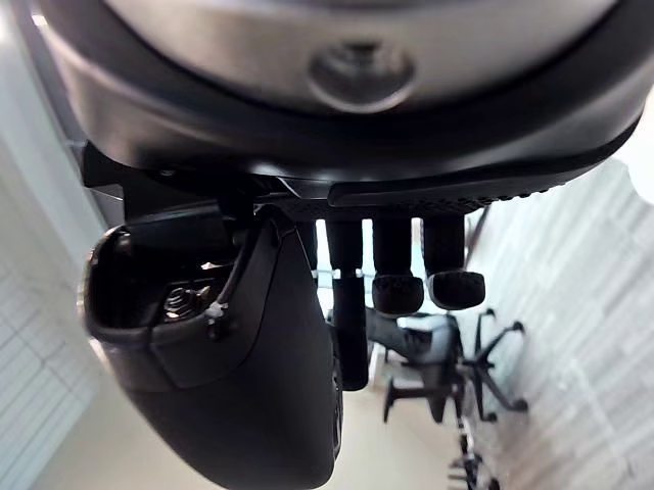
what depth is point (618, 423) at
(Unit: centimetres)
88.1 centimetres
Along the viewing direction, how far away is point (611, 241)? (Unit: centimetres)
100.5 centimetres
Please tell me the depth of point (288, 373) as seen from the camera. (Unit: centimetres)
6.4 centimetres
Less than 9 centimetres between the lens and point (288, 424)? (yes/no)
yes
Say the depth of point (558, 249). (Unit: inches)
50.0 inches
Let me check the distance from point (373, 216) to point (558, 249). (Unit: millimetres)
1472 millimetres
